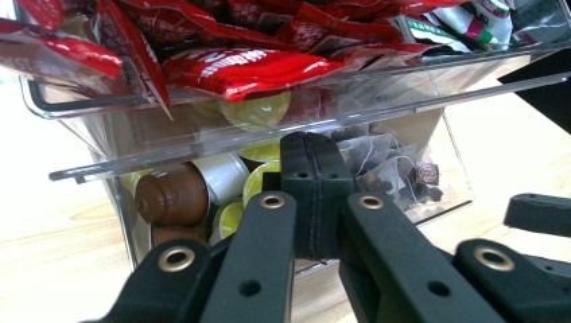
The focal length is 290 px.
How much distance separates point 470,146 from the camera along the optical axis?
1.344 ft

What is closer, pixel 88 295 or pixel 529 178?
pixel 88 295

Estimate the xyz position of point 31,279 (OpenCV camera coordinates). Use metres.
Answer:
(-0.194, 0.090, 0.221)

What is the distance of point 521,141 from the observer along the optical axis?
0.436 meters

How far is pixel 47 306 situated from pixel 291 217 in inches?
9.63

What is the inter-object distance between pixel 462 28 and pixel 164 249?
0.182 m

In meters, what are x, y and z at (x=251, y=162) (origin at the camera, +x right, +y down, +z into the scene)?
(-0.024, 0.000, 0.207)

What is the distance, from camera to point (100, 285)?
0.227m

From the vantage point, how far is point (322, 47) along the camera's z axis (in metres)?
0.095

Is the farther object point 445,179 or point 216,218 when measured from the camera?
point 445,179

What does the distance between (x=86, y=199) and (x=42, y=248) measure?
49 mm

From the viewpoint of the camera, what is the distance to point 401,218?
2.76 inches

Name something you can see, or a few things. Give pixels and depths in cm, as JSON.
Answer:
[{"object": "capsules", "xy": [202, 195], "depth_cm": 19.9}]

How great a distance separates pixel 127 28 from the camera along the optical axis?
6.3cm

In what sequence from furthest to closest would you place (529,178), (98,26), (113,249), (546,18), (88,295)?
1. (529,178)
2. (113,249)
3. (88,295)
4. (546,18)
5. (98,26)

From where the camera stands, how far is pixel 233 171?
0.674 ft

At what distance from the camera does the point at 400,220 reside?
0.069m

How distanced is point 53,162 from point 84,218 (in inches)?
2.96
